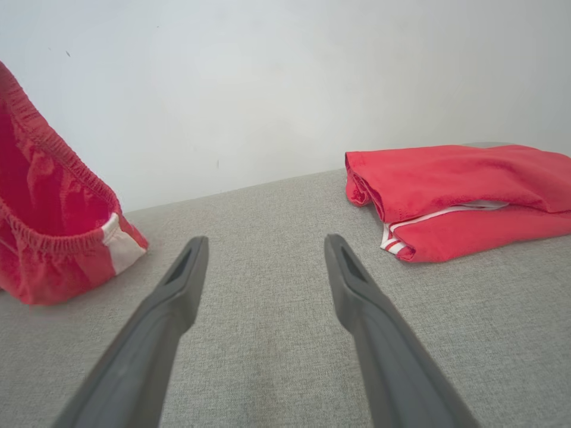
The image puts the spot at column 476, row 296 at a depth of 0.190 meters.
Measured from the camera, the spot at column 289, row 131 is 0.557 meters away.
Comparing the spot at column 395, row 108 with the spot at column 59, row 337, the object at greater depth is the spot at column 395, row 108.
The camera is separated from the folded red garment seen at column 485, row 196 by 0.239 meters.
